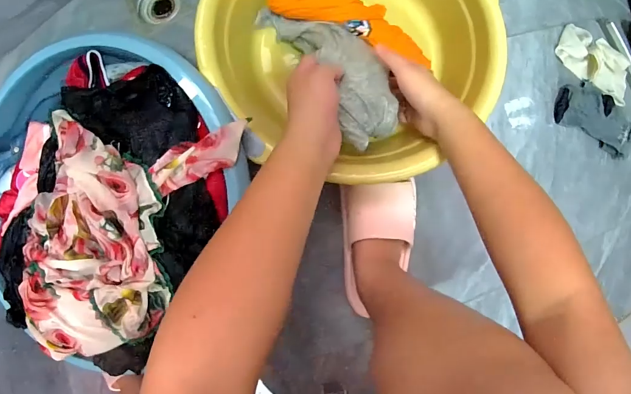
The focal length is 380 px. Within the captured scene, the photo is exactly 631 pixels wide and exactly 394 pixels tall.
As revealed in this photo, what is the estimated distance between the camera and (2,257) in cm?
39.2

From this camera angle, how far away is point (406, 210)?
0.51 metres

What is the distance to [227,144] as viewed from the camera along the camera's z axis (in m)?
0.38

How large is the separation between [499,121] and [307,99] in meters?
0.36

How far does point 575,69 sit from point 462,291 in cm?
44.8

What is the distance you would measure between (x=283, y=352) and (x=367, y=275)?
29.6 cm

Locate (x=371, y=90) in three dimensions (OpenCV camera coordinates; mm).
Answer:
(61, -116, 392)

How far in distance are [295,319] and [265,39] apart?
1.596 ft

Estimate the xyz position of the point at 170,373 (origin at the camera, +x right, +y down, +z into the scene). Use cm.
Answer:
(-9.5, 11.2, 21.0)

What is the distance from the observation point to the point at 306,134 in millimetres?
327

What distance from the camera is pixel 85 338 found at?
14.80 inches

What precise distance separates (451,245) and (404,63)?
31.5 cm

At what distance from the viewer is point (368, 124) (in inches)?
16.42

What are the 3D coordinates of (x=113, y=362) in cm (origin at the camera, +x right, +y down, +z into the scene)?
(-27.4, 21.7, 41.8)

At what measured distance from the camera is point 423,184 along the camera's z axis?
56.8cm

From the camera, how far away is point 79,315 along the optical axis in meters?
0.36

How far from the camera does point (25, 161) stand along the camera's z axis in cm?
38.3
